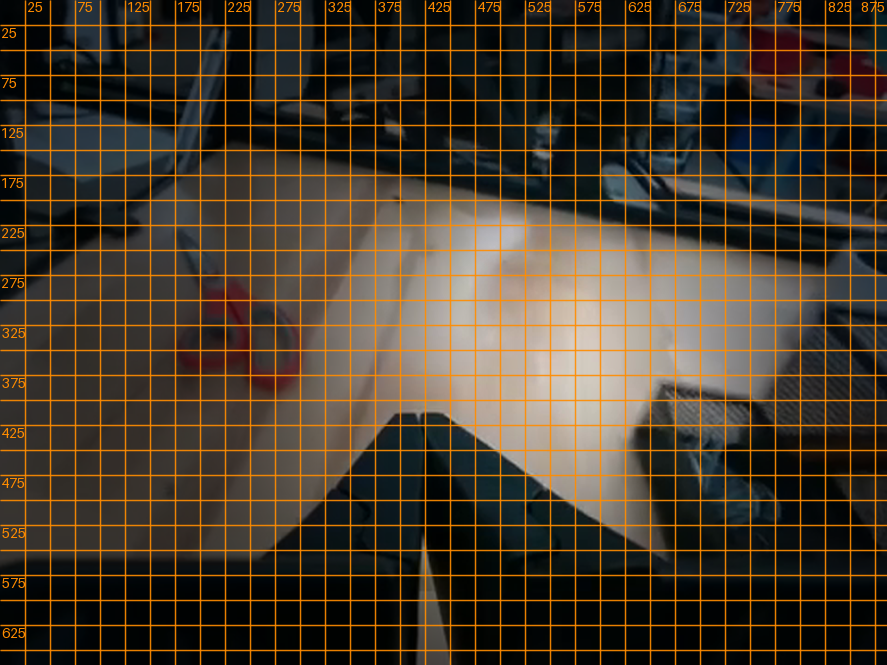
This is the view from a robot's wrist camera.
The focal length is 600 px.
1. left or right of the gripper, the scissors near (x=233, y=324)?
Left.
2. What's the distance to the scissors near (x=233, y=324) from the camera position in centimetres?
Around 35.3cm.
